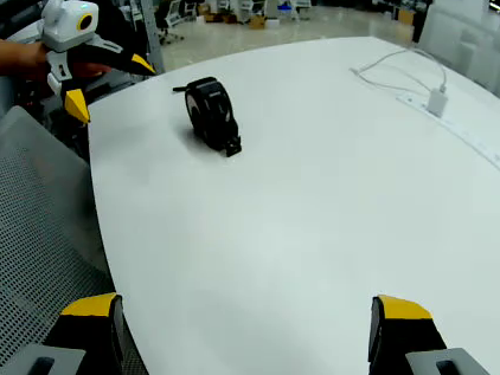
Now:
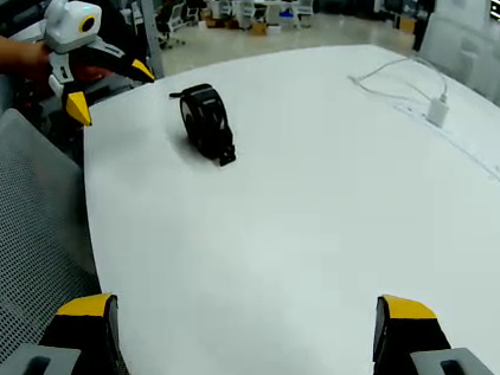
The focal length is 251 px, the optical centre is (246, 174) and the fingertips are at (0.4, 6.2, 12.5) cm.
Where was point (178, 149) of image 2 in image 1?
[184, 141]
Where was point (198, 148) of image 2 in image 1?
[204, 140]
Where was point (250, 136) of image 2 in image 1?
[255, 128]
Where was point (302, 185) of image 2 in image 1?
[307, 174]
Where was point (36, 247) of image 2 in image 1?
[46, 242]
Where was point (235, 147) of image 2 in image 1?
[241, 139]
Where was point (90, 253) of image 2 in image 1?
[101, 246]
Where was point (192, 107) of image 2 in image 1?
[198, 99]
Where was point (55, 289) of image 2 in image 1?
[66, 283]
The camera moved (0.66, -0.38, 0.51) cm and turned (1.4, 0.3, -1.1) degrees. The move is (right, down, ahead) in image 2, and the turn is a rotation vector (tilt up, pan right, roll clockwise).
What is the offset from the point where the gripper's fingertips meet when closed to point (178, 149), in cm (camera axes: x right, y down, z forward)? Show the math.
In image 1: (184, 141)
Lens distortion: small
With the camera's turn undone = (184, 141) rotated by (-1.4, -0.3, 1.1) degrees = (183, 146)
Disparity in x = 183 - 178 = 5 px, too small to triangulate
Depth by eye ≈ 35.0 cm
Right of the camera ≈ -9.7 cm
Down from the camera ≈ -3.6 cm
Offset = (right, down, depth) - fingertips = (-9.7, -3.6, 35.0) - (0.4, 6.2, 12.5) = (-10.1, -9.8, 22.5) cm
Is that point where the fingertips would close? no
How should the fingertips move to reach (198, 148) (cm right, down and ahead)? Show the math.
In image 1: (204, 140)
Lens distortion: small
With the camera's turn undone = (204, 140) rotated by (-1.4, -0.3, 1.1) degrees = (203, 145)
Disparity in x = 203 - 198 = 5 px, too small to triangulate
Depth by eye ≈ 34.2 cm
Right of the camera = (x - centre x) * depth / focal length = (198 - 246) * 34.2 / 251 = -6.5 cm
Down from the camera = (y - centre y) * depth / focal length = (148 - 174) * 34.2 / 251 = -3.5 cm
Offset = (right, down, depth) - fingertips = (-6.5, -3.5, 34.2) - (0.4, 6.2, 12.5) = (-6.9, -9.7, 21.7) cm
Is that point where the fingertips would close? no
